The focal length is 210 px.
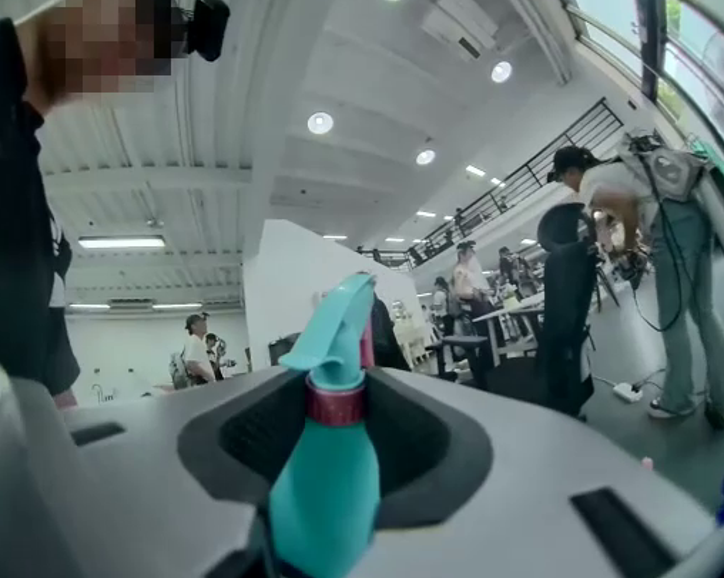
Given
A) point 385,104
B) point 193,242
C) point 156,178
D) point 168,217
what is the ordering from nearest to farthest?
1. point 156,178
2. point 168,217
3. point 193,242
4. point 385,104

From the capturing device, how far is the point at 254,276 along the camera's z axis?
10.128 feet

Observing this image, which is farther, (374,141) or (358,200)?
(358,200)

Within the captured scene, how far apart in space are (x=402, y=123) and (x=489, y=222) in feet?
11.027

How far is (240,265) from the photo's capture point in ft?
11.105

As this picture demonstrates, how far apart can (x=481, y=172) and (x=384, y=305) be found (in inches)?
281.44

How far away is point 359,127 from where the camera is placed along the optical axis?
428.7 cm

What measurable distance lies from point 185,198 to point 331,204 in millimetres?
5223

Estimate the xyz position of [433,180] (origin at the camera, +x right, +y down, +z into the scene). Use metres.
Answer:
(2.386, -3.428, 6.269)

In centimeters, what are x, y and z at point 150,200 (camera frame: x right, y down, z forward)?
(-197.7, -78.6, 134.3)

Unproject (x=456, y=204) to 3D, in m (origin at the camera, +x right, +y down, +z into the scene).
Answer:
(3.293, -2.805, 6.769)

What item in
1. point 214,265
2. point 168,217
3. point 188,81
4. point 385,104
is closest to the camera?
point 188,81

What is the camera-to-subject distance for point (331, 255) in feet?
14.644

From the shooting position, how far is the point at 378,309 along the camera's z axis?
1.115 meters

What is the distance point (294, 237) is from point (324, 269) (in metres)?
0.893

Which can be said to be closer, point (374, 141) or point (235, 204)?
point (235, 204)

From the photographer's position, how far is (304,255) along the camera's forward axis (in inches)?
157.60

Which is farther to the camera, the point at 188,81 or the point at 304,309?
the point at 304,309

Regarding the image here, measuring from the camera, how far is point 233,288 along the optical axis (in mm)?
4270

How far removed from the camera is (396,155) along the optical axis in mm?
5413

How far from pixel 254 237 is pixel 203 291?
8.561 feet

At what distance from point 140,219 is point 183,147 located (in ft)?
4.476

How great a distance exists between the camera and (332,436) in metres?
0.096
